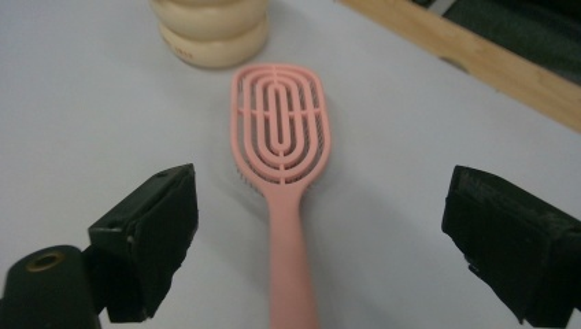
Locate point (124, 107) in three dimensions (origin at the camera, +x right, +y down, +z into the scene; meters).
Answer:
(-0.141, -0.048, 0.252)

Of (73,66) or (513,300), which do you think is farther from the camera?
(73,66)

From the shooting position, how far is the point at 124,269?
0.063 metres

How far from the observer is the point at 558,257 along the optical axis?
0.196ft

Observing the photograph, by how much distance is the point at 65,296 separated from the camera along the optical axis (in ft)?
0.166

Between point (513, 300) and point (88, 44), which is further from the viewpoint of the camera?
point (88, 44)

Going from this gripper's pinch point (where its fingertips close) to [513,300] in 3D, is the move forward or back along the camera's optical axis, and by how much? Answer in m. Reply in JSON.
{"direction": "back", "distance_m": 0.043}

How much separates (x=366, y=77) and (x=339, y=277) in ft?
0.619

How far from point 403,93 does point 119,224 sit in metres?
0.277

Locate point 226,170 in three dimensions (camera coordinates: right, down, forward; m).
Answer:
(-0.050, 0.005, 0.234)

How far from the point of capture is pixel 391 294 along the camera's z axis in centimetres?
20.2

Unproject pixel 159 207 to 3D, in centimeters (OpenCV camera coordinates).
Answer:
(-3.1, 1.0, 7.1)

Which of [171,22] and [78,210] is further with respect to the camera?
[171,22]

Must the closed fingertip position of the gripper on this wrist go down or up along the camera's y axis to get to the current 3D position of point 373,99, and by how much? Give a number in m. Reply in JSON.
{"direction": "up", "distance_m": 0.067}

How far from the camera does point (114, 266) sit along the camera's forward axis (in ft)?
0.206

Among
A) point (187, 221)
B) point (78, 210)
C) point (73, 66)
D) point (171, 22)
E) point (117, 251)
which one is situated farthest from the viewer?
point (73, 66)

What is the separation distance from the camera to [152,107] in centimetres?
25.4

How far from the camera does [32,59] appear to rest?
26.7cm

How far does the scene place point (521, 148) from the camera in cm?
26.6

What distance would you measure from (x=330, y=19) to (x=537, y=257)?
0.316 metres

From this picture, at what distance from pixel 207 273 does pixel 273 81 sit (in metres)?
0.152

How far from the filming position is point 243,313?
19.0 centimetres

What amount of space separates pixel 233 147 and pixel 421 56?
22.8 centimetres

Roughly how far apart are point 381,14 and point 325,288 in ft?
1.076

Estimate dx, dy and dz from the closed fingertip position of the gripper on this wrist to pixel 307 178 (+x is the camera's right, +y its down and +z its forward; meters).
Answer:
(0.003, 0.004, 0.095)

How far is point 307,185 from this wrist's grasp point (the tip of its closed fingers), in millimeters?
95

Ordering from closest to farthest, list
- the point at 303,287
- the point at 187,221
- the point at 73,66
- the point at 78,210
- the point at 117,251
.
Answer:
1. the point at 117,251
2. the point at 187,221
3. the point at 303,287
4. the point at 78,210
5. the point at 73,66
